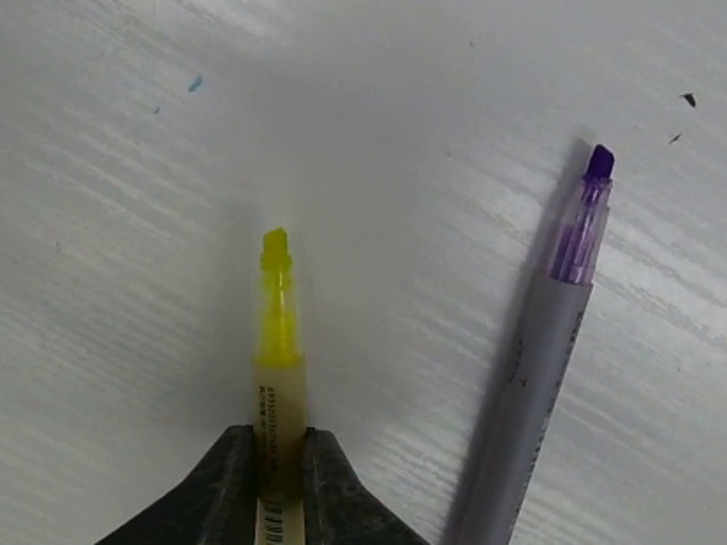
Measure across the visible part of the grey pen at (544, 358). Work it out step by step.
Actual size ≈ 1.1 cm
Endpoints: (511, 347), (565, 365)
Size in the image = √((565 - 511)² + (365 - 347)²) = 57 px
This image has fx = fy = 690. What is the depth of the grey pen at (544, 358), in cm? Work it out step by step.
Distance = focal length × actual size / size in the image = 690 × 1.1 / 57 = 13.3 cm
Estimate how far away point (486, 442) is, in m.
0.16
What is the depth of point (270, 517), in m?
0.15
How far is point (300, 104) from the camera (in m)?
0.13
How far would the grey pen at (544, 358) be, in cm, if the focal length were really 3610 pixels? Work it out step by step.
Distance = focal length × actual size / size in the image = 3610 × 1.1 / 57 = 69.7 cm
